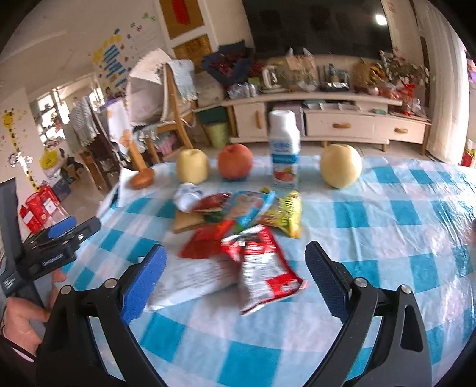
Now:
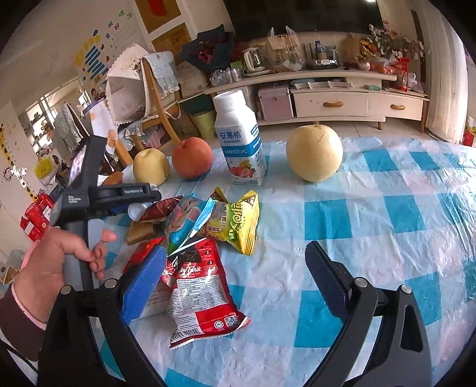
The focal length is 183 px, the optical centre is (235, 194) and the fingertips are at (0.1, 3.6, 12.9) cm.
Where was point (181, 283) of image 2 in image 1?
[249, 258]
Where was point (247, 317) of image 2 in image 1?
[306, 281]
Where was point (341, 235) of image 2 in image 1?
[362, 225]
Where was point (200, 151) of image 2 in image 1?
[246, 156]
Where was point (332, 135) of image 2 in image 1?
[354, 153]
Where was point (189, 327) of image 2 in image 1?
[262, 292]
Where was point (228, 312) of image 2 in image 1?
[290, 278]
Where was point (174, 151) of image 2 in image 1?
[219, 154]
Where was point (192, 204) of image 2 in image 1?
[253, 196]
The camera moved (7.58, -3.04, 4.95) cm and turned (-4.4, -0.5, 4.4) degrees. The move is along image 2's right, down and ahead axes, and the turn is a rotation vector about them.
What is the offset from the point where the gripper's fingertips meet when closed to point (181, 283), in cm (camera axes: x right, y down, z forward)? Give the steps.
Same point in image 1: (249, 258)
Lens distortion: too large to triangulate
Depth by eye ≈ 15.8 cm
Right of the camera ≈ -5.3 cm
Down from the camera ≈ 8.6 cm
From the fingertips = (right, down, depth) − fingertips = (-5.3, 8.6, 15.8) − (0.1, 3.6, 12.9) = (-5.4, 5.0, 2.9) cm
Is that point where the fingertips would close? no
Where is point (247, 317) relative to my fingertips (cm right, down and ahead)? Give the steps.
Same point in image 1: (306, 281)
Lens distortion: too large to triangulate
Depth by eye ≈ 13.2 cm
Right of the camera ≈ 1.0 cm
Down from the camera ≈ 10.6 cm
From the fingertips = (right, down, depth) − fingertips = (1.0, 10.6, 13.2) − (0.1, 3.6, 12.9) = (0.9, 7.0, 0.3) cm
Is that point where the fingertips would close? no
